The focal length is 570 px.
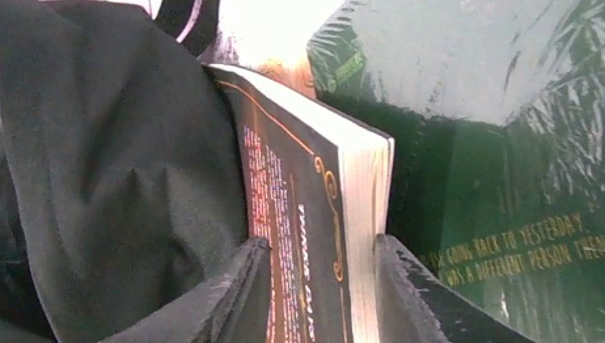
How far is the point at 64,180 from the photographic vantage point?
0.25m

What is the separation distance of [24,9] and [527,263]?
0.781ft

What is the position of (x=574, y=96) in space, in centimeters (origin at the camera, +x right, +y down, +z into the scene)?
(6.1, -1.7, 12.5)

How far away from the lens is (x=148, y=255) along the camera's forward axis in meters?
0.26

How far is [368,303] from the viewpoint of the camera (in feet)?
0.53

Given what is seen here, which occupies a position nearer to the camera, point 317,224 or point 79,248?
point 317,224

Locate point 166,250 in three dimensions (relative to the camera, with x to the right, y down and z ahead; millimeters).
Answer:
(-63, 37, 268)

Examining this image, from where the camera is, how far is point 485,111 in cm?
14.9

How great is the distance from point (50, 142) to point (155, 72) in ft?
0.19

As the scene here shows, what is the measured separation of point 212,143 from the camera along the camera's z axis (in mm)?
269

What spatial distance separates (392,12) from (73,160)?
151 mm

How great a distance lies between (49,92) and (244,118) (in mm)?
86

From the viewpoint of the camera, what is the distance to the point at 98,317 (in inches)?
10.07

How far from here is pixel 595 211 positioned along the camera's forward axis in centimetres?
12.1

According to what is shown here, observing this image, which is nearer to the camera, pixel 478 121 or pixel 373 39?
pixel 478 121

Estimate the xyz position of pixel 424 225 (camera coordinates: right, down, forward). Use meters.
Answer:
(0.038, 0.017, 0.173)

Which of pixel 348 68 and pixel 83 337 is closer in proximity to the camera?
pixel 348 68

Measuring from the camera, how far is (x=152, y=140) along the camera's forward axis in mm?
264

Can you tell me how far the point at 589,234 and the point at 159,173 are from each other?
7.44 inches

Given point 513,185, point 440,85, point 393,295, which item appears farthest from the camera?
point 440,85

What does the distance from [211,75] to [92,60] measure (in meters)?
0.06

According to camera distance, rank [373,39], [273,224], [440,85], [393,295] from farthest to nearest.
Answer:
[273,224] > [373,39] > [440,85] > [393,295]

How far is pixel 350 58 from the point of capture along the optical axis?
20.6 centimetres
